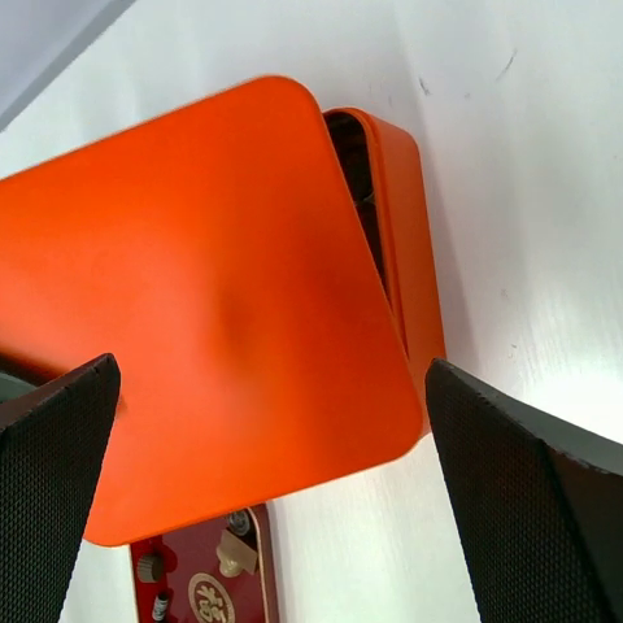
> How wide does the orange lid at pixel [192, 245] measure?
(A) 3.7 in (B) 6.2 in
B
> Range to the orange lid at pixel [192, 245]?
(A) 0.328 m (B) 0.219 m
B
